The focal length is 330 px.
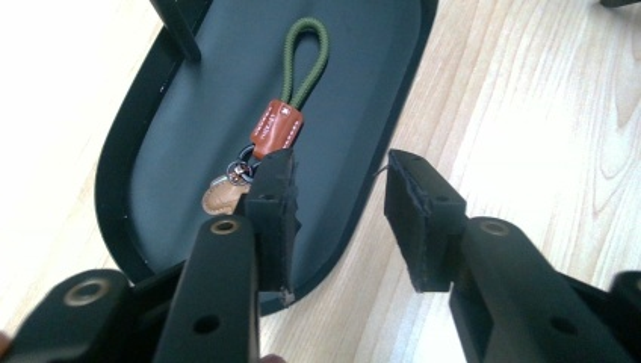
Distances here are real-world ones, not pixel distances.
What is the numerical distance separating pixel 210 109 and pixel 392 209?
0.168 metres

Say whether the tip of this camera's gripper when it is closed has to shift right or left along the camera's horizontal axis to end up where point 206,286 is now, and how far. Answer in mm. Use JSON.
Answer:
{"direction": "left", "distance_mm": 25}

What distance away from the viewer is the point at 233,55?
0.755 feet

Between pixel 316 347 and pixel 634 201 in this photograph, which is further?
pixel 634 201

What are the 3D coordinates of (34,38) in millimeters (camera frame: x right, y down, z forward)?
(-193, -97, 220)

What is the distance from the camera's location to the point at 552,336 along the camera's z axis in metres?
0.048

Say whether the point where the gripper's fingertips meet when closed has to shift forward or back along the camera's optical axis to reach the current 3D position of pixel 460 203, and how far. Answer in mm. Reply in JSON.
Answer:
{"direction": "back", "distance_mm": 32}

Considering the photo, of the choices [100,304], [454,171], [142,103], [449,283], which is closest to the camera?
[100,304]

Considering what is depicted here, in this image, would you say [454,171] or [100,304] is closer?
[100,304]

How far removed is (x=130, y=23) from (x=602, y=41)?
1.151 feet

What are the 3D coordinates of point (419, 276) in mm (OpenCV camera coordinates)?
(25, 24, 83)

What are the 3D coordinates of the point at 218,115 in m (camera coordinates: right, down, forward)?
(-0.070, -0.045, 0.224)

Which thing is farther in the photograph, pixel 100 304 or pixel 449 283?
pixel 449 283

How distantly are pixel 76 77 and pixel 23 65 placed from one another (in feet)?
0.112

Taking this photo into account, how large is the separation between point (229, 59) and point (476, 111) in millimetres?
181

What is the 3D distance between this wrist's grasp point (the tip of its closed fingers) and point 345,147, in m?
0.122

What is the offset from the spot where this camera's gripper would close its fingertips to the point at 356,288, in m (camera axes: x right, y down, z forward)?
(0.019, 0.075, 0.110)

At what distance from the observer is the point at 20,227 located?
0.677 feet

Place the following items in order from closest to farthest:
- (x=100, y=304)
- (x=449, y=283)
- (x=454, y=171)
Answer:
(x=100, y=304), (x=449, y=283), (x=454, y=171)

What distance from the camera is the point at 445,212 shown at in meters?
0.075

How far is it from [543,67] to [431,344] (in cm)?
21.8

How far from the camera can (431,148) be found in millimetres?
233

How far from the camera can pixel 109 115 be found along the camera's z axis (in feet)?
0.718

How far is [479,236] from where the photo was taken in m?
0.071

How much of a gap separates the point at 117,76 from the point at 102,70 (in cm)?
1.1

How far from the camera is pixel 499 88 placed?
24.1cm

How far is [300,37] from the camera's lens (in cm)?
23.5
